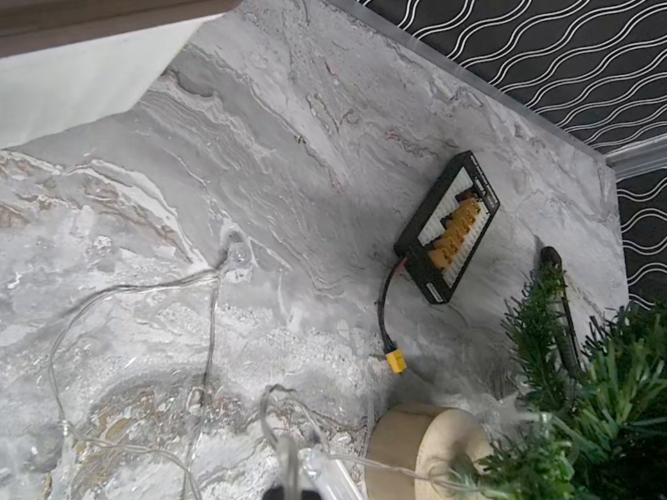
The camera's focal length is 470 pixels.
(1) Where in the image can you see the black connector board?
Solution: (450, 229)
(2) Depth of the point at (490, 402) from the viewer?
Solution: I'd estimate 473 millimetres.
